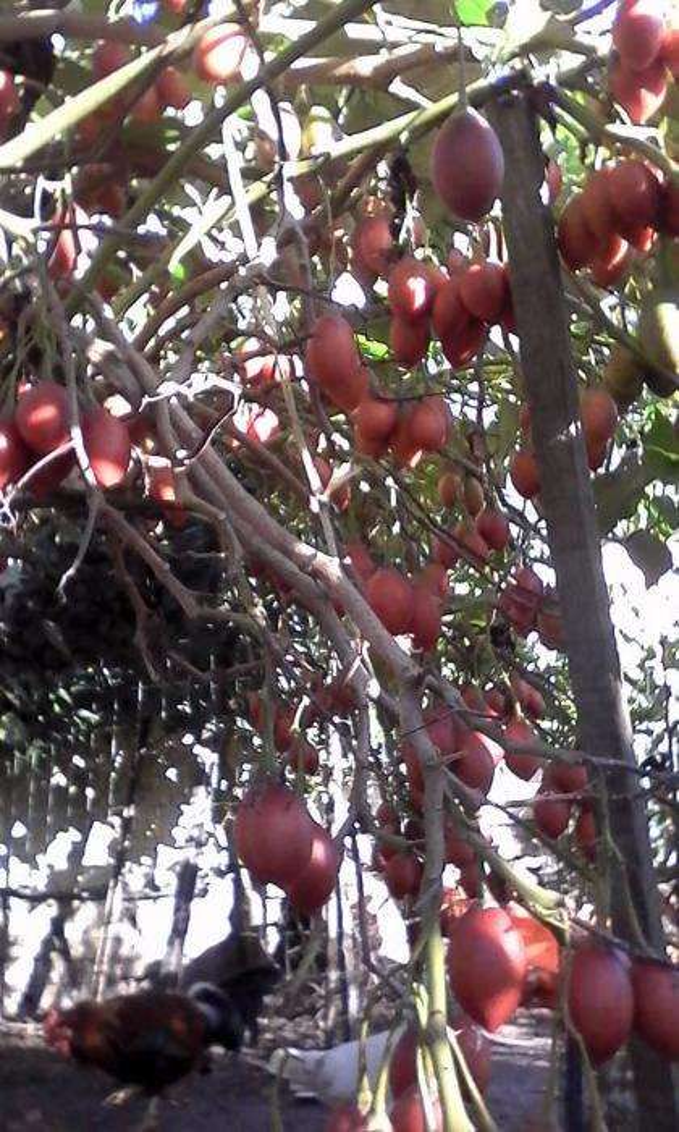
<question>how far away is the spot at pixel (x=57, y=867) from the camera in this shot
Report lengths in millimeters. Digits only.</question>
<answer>4485</answer>
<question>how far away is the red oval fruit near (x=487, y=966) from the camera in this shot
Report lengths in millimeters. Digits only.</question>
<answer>1212</answer>
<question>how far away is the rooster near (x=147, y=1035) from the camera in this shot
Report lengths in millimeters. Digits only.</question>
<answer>3906</answer>
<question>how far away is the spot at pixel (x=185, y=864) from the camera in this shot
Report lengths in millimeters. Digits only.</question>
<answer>4287</answer>
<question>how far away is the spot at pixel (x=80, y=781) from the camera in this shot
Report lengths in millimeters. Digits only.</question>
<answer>4432</answer>
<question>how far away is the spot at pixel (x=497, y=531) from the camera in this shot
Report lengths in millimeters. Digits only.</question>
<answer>1910</answer>
